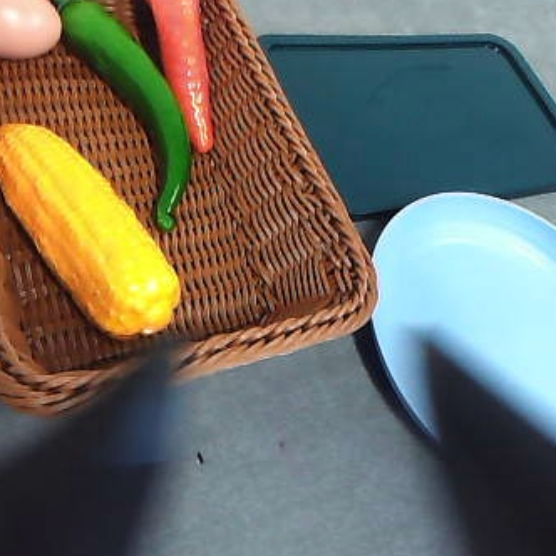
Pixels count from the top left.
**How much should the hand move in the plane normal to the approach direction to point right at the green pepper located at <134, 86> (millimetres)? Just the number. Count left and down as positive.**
+99, +42

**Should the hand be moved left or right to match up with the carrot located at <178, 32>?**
left

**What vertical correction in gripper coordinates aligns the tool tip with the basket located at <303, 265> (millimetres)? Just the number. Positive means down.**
+126

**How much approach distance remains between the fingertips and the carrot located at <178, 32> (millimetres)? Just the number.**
362

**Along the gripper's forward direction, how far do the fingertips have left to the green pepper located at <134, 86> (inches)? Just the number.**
13.2

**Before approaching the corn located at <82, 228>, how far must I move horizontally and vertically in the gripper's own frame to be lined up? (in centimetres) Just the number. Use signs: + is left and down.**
+10.2, +8.1

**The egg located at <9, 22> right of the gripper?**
no

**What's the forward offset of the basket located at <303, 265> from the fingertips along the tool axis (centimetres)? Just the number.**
26.7

